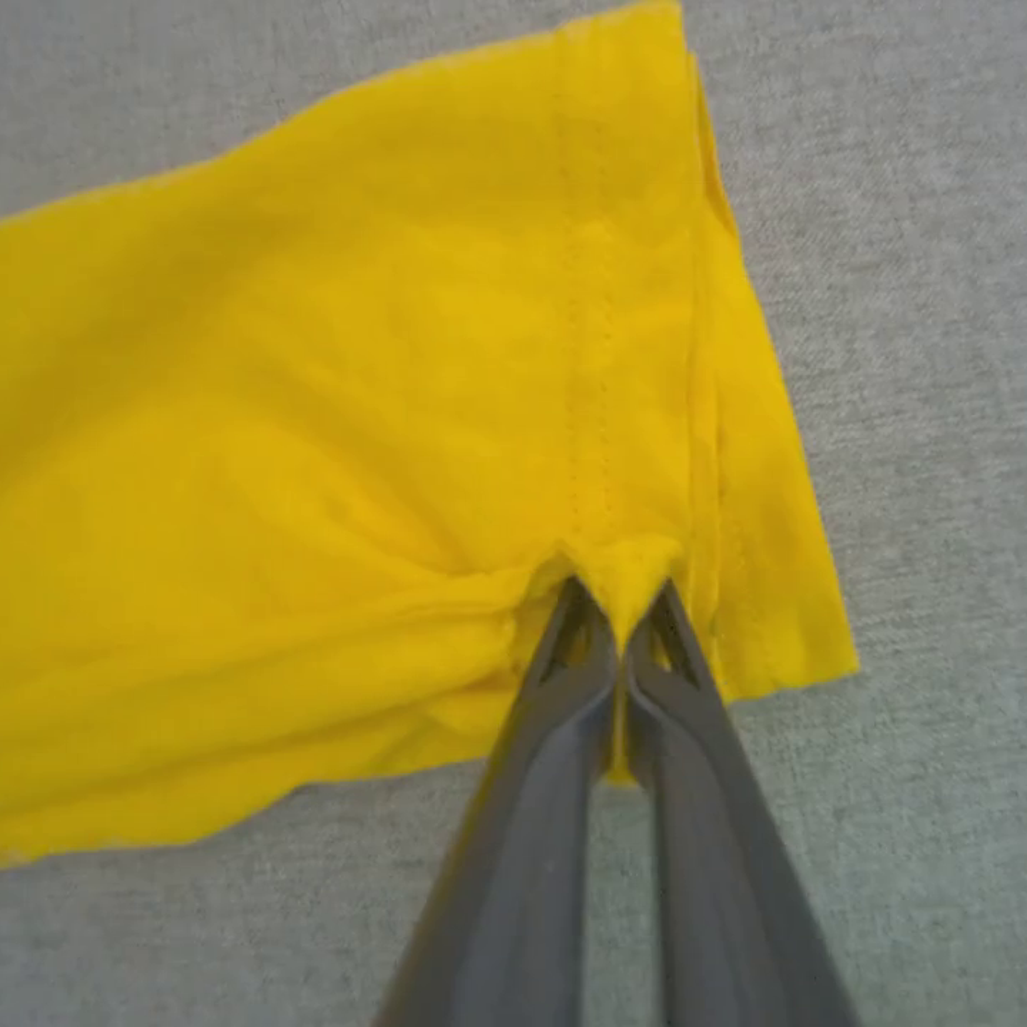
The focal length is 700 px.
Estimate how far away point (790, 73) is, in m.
0.12
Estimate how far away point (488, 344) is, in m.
0.11
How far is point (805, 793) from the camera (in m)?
0.10
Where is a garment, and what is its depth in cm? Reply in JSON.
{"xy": [320, 471], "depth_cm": 11.7}
